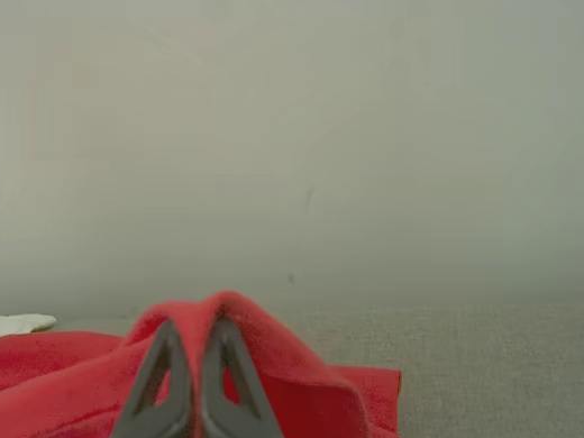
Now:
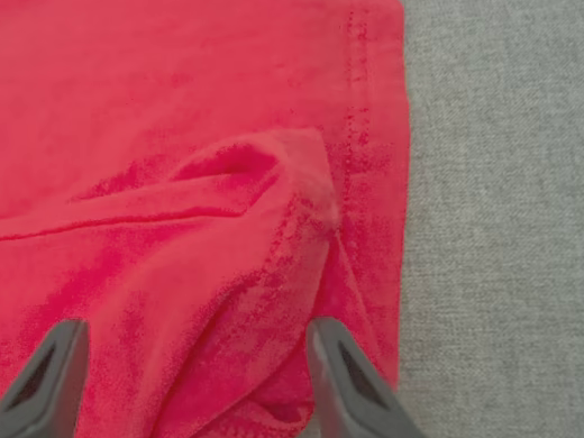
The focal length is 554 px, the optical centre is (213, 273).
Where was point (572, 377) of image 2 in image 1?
out of view
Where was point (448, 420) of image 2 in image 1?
out of view
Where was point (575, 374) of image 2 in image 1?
out of view
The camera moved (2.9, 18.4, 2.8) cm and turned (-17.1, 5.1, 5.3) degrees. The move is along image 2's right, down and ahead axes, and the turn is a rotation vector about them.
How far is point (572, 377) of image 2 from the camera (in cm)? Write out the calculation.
Same point in image 1: out of view, so can't triangulate
Depth by eye: about 12.9 cm
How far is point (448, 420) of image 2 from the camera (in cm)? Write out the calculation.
Same point in image 1: out of view, so can't triangulate
Depth by eye: about 13.2 cm
